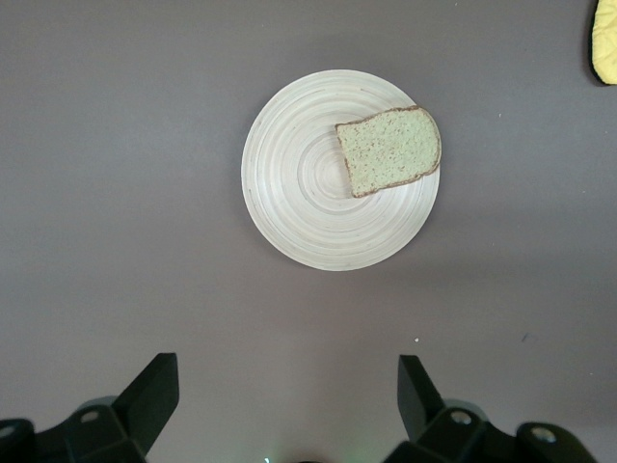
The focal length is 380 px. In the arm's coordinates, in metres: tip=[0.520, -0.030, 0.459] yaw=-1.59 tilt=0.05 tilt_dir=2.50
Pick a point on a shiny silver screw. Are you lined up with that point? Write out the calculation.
Shiny silver screw: pixel (541, 433)
Where the gripper would land: (313, 238)
Error right in the image ≈ 0.072 m
Error up in the image ≈ 0.019 m, ignoring height (the point only appears below the landing spot because of the viewpoint)
Image right, in the arm's axes = (cos(yaw), sin(yaw)) = (cos(-1.59), sin(-1.59)) = (-0.019, -1.000)
Image up, in the arm's axes = (-sin(yaw), cos(yaw)) = (1.000, -0.019)
Move = error right × image right + error up × image up = 0.072 × (-0.019, -1.000) + 0.019 × (1.000, -0.019) = (0.018, -0.072) m
New position = tip + move = (0.520, -0.030) + (0.018, -0.072) = (0.538, -0.102) m
Length of the move = √(0.018² + (-0.072)²) = 0.074 m
Lined up (within 0.02 m)? 0.074 ≥ 0.02, so no
